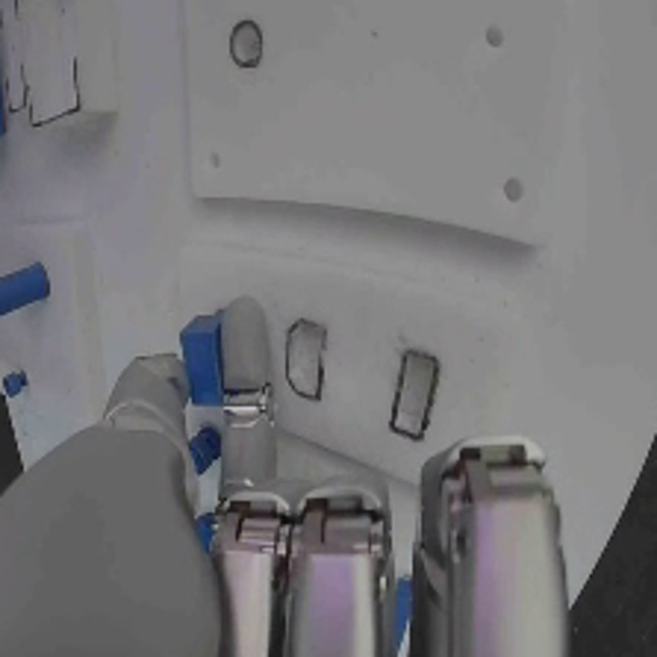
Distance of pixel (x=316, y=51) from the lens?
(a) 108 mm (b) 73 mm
(a) 108 mm
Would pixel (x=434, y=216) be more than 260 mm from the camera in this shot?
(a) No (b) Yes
(a) No
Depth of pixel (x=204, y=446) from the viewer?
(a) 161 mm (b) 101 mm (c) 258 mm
(a) 161 mm
